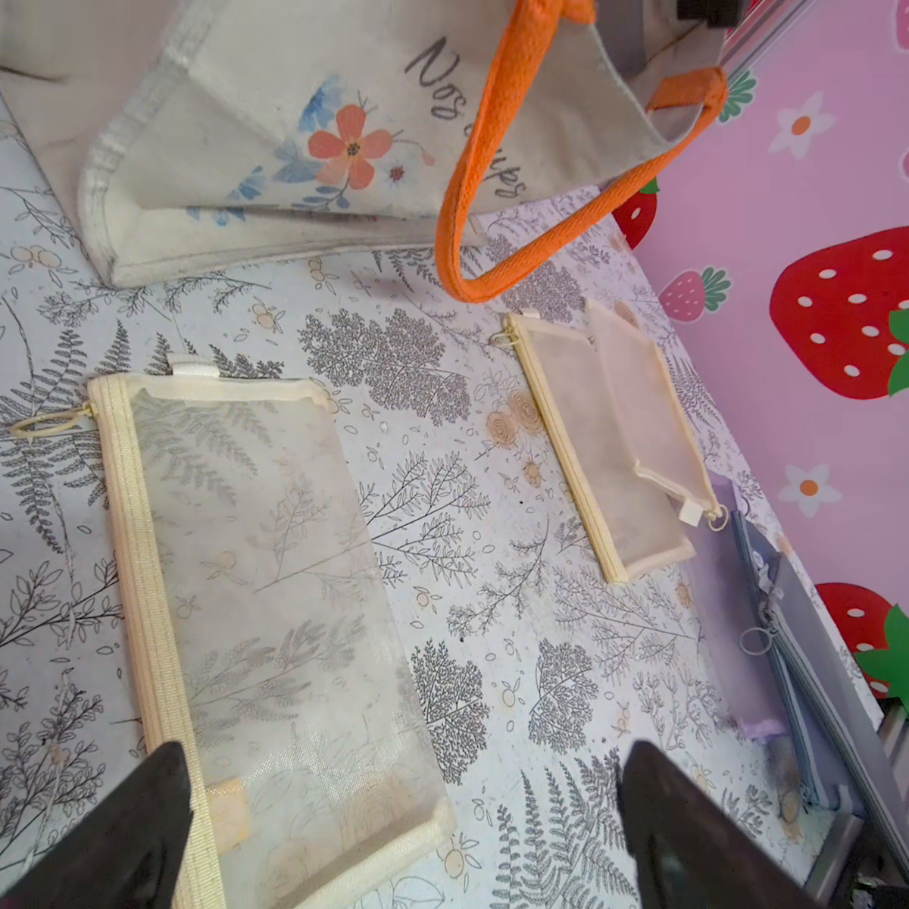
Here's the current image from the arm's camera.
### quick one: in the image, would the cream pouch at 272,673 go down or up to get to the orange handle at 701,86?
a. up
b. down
a.

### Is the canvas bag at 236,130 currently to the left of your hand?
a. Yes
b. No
a.

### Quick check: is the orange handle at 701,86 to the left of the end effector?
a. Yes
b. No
b.

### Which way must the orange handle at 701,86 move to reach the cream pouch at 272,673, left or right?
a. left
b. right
a.

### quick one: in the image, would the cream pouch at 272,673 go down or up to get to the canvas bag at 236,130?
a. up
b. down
a.

